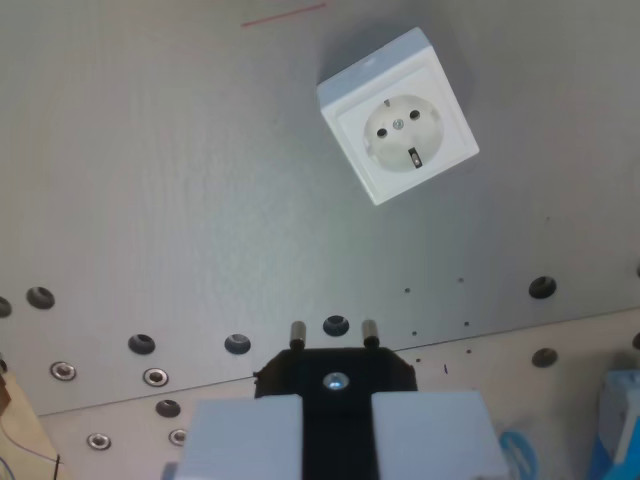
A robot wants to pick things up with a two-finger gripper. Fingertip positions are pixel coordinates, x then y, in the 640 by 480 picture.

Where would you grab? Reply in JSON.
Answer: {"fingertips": [[326, 152], [465, 76]]}

